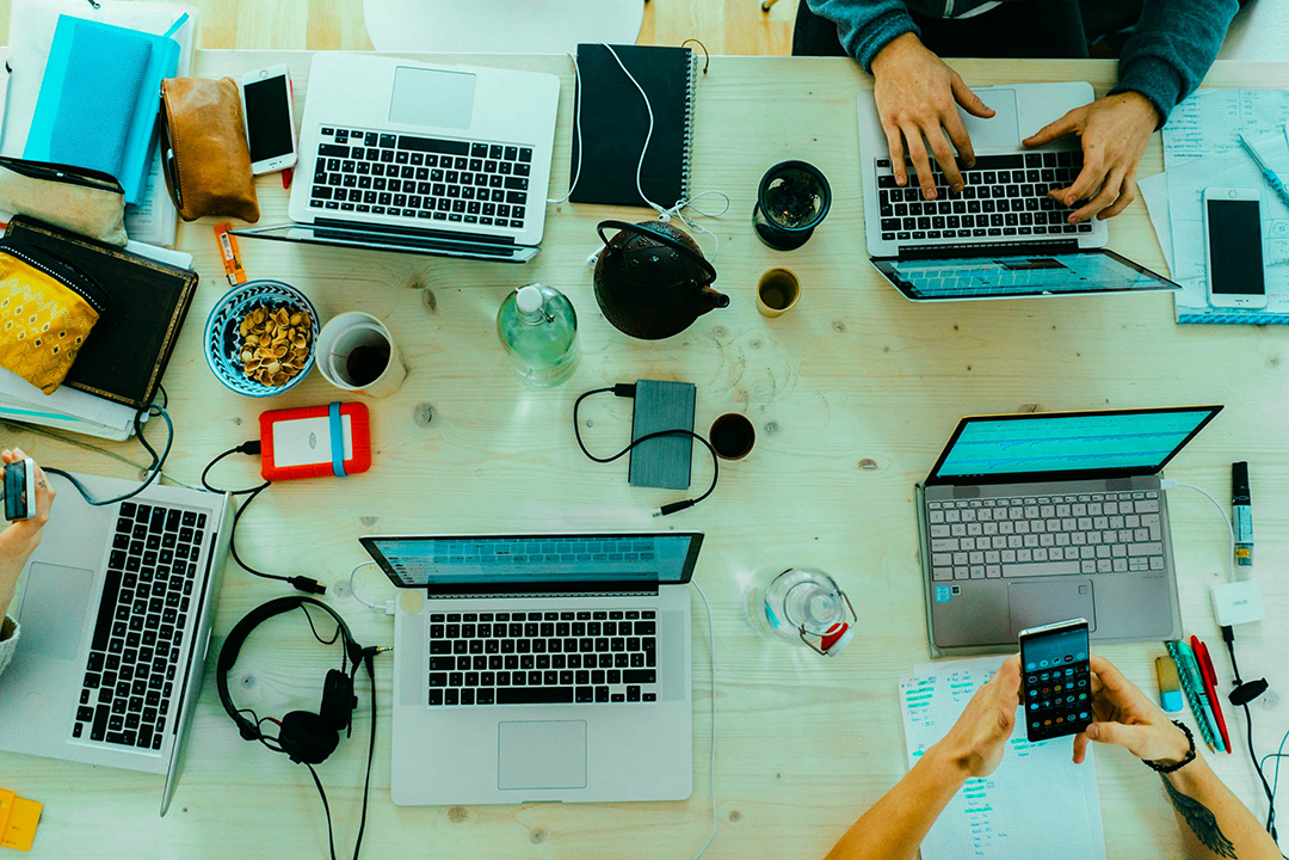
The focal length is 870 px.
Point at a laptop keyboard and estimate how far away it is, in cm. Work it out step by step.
Location: (140, 626)
Opposite edges: (113, 742), (165, 509)
Span in pixels = √((165 − 113)² + (742 − 509)²) = 239 px
Physical span ≈ 27.7 cm
Depth = focal length × physical span ÷ span in pixels = 870 × 27.7 ÷ 239 = 100.8 cm
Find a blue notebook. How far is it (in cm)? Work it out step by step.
Location: (102, 99)
Opposite edges: (91, 167), (116, 28)
Span in pixels = √((116 − 91)² + (167 − 28)²) = 141 px
Physical span ≈ 17.5 cm
Depth = focal length × physical span ÷ span in pixels = 870 × 17.5 ÷ 141 = 108.0 cm
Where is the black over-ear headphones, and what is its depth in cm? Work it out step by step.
Location: (296, 724)
Opposite edges: (264, 603), (324, 761)
Span in pixels = √((324 − 264)² + (761 − 603)²) = 169 px
Physical span ≈ 19.3 cm
Depth = focal length × physical span ÷ span in pixels = 870 × 19.3 ÷ 169 = 99.4 cm
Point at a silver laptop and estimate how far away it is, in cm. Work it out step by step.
Location: (542, 667)
Opposite edges: (395, 667), (689, 667)
Span in pixels = 689 − 395 = 294 px
Physical span ≈ 34.7 cm
Depth = focal length × physical span ÷ span in pixels = 870 × 34.7 ÷ 294 = 102.7 cm
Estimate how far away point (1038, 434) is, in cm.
99.6
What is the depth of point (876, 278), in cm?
113.3
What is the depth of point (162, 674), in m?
1.013
